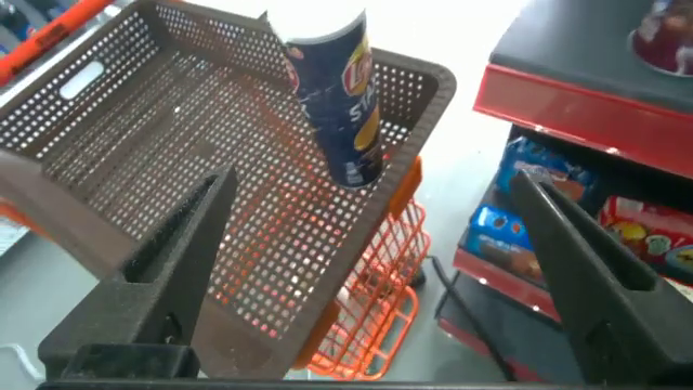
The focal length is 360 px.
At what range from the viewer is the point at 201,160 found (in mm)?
453

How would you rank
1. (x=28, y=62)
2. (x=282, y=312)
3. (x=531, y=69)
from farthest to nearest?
1. (x=28, y=62)
2. (x=282, y=312)
3. (x=531, y=69)

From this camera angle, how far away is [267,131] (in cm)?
46.2

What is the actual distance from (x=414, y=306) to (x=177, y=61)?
32.04 inches

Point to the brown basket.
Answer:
(108, 130)

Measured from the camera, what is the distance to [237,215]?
0.415 meters

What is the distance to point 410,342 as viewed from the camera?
979 millimetres

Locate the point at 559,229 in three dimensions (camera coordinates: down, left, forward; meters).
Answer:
(0.008, -0.061, 0.101)

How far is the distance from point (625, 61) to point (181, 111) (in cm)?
50.6

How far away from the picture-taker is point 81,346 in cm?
6.5

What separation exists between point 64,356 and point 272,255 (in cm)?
32.3

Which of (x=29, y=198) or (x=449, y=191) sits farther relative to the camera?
(x=449, y=191)

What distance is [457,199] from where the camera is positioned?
1.201 meters

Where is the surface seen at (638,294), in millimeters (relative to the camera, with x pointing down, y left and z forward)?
(21, -65, 77)

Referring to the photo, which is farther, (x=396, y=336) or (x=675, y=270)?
(x=396, y=336)

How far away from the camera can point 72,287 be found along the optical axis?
1244mm

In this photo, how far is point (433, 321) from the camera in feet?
3.271

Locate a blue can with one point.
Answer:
(336, 98)

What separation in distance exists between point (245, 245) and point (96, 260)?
0.137 metres
